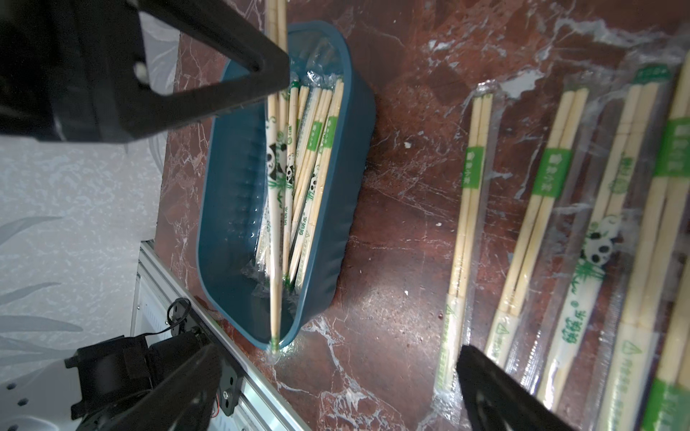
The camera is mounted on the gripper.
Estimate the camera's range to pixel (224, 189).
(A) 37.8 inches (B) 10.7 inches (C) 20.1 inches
B
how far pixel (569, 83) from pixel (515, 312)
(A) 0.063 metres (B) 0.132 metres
B
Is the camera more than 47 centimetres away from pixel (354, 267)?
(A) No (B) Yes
A
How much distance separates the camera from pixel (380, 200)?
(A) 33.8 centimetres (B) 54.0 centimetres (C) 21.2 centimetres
C
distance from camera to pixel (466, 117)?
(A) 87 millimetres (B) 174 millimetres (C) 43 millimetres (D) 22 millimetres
B
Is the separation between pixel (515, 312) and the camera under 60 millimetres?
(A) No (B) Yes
A
